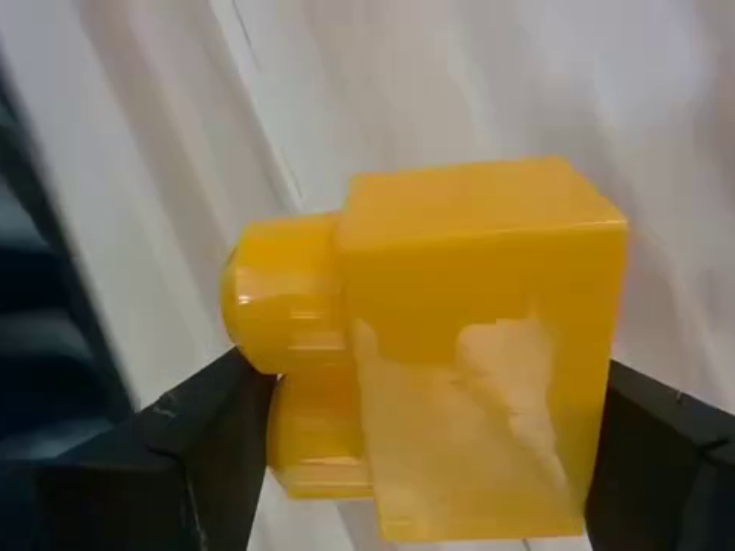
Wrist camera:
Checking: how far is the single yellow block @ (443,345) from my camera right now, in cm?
Approx. 7.2 centimeters
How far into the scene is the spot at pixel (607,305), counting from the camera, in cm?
Approx. 6.8 centimeters
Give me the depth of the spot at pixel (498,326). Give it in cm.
Approx. 7.0 centimeters
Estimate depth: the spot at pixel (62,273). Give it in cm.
Approx. 27.8 centimeters
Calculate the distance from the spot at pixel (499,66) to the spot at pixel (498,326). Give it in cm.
Approx. 15.2 centimeters
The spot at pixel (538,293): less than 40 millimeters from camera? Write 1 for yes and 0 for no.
0
